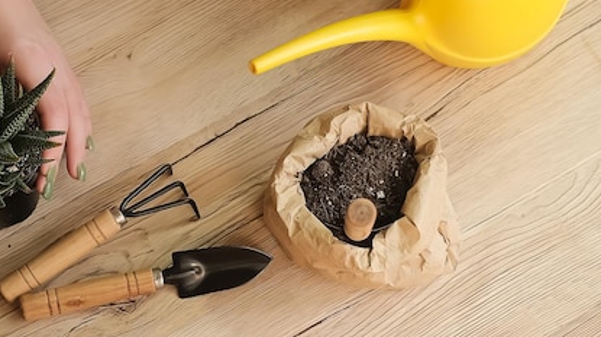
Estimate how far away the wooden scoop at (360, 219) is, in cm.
70.9
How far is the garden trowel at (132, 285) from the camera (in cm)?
81.0
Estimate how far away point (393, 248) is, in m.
0.777
